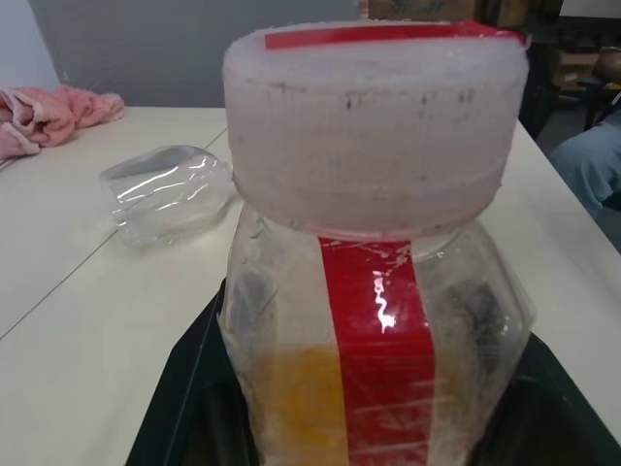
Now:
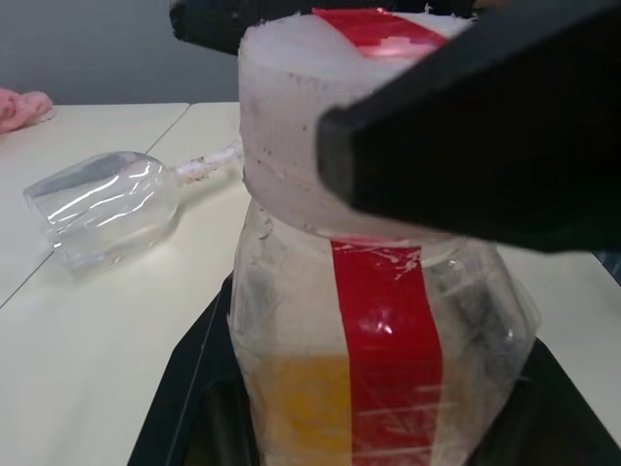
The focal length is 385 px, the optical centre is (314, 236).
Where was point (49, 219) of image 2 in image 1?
[118, 199]
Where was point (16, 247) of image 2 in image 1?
[87, 224]
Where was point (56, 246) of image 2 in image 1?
[121, 224]
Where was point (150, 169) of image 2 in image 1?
[206, 162]
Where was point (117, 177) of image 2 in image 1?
[177, 167]
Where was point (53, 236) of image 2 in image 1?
[120, 215]
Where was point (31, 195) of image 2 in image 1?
[105, 178]
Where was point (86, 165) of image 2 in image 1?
[152, 155]
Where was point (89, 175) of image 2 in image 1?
[154, 164]
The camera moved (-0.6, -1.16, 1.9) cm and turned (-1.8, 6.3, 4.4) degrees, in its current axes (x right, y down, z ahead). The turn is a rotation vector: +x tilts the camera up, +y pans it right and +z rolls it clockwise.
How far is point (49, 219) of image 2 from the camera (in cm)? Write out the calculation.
Match in image 1: (118, 199)
Lens distortion: small
Corrected for the turn = (118, 199) rotated by (1.8, -6.3, -4.4) degrees = (58, 202)
Parallax in y = 202 - 219 = -17 px
Pixels from centre = 202 - 236 = -34 px
Depth = (focal length * move down - pixels from centre * move ahead) / parallax = (385 * (-1.16) - (-34) * 1.9) / (-17) = (-446.6 - (-64.6)) / (-17) = -382 / (-17) = 22.5 cm
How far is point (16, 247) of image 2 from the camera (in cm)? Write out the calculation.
Match in image 1: (87, 224)
Lens distortion: too large to triangulate
Depth: about 28.7 cm
